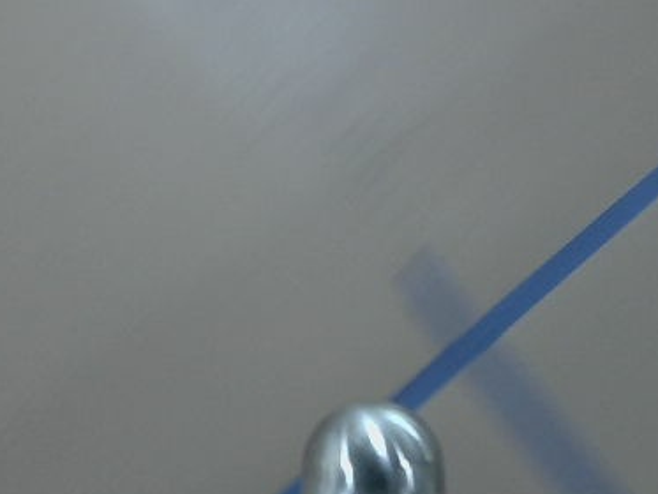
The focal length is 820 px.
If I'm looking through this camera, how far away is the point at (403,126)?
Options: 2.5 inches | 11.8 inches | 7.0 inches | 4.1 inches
11.8 inches
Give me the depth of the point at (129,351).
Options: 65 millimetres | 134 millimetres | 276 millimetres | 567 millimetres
276 millimetres
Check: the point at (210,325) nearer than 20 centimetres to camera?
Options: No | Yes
No
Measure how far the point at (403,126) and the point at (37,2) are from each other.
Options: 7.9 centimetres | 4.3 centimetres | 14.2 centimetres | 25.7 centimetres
14.2 centimetres
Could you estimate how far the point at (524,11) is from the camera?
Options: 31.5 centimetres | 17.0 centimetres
31.5 centimetres
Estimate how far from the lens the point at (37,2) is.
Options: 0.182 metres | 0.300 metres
0.300 metres
